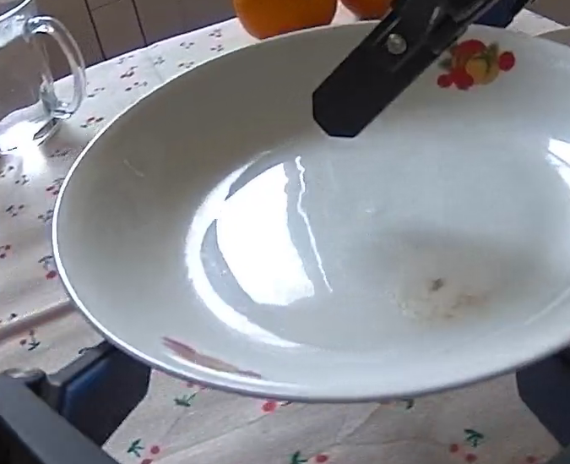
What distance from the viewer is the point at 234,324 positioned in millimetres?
162

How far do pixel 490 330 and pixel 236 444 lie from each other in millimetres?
107

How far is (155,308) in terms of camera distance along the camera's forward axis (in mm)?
151

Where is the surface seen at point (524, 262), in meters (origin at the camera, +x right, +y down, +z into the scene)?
(0.065, 0.009, 0.163)

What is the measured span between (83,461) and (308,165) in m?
0.149

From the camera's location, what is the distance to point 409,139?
0.692 ft

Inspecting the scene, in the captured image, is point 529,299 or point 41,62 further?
point 41,62

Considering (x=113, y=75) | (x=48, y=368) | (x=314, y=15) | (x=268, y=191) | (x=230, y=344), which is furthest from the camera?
(x=113, y=75)

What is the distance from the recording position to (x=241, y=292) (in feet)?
0.561

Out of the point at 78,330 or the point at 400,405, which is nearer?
the point at 400,405

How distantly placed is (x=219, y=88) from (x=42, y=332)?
143mm

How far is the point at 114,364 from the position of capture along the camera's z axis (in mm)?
123

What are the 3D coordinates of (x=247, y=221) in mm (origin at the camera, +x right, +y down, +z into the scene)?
(-12, -3, 194)

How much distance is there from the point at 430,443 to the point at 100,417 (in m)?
0.122

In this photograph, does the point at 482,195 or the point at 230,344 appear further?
the point at 482,195

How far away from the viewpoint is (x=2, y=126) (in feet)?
1.338

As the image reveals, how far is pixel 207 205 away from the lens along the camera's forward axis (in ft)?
0.661

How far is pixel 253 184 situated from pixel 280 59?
0.170 ft

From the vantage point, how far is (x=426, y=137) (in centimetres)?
21.0

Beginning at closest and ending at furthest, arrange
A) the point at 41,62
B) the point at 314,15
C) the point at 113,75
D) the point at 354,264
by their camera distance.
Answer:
1. the point at 354,264
2. the point at 41,62
3. the point at 314,15
4. the point at 113,75

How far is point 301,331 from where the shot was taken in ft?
0.526

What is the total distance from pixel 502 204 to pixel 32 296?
0.226 m

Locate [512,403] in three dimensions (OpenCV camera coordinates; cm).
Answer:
(7.7, 6.0, 20.2)
